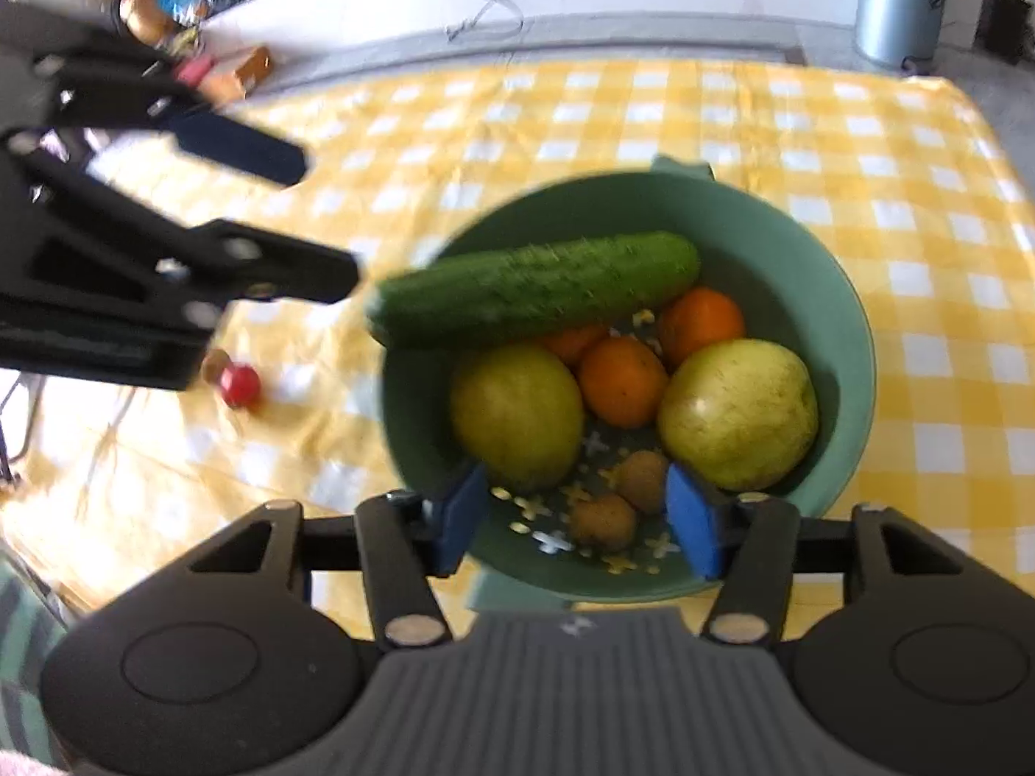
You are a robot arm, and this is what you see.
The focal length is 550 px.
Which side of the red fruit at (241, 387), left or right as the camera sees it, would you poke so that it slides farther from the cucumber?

right

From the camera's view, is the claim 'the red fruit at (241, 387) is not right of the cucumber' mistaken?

no

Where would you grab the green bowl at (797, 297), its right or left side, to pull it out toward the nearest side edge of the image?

right

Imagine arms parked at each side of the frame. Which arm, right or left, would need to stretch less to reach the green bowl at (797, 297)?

right

